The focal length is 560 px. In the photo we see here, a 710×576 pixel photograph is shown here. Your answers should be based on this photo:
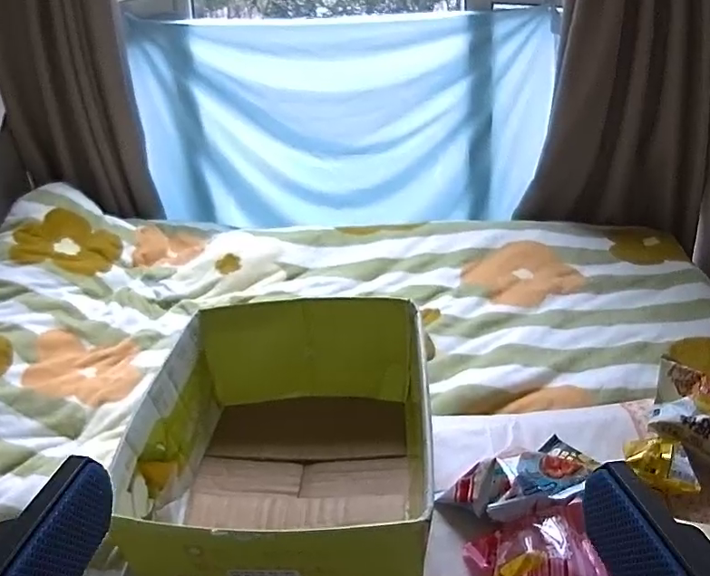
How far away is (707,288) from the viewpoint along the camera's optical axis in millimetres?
1138

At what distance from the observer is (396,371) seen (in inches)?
24.79

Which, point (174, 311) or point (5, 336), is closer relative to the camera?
point (5, 336)

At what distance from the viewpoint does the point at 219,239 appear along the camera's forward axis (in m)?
1.425

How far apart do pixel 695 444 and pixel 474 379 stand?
1.540 ft

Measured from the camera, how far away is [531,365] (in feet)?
3.166

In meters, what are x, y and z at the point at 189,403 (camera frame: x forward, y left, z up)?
(0.568, 0.175, -0.122)

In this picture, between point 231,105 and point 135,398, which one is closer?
point 135,398

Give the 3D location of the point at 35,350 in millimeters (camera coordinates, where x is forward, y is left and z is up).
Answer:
(986, 639, -120)

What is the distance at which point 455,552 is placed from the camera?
0.456 m

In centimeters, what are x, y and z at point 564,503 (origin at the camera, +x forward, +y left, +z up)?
(42.1, -17.6, -17.9)

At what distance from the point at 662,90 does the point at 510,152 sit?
53.1 cm

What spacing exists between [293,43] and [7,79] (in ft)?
2.938

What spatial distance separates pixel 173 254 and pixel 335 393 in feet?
2.984

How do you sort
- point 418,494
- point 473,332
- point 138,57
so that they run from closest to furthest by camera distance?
1. point 418,494
2. point 473,332
3. point 138,57

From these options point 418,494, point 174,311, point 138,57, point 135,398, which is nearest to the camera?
point 418,494

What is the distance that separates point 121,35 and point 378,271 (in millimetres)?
1043

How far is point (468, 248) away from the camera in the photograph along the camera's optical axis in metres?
1.365

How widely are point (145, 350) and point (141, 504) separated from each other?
711 millimetres

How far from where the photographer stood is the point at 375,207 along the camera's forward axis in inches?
70.44

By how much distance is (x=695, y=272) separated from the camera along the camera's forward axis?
1210 millimetres

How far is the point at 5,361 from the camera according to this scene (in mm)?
926

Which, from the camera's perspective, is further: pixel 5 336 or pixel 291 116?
pixel 291 116
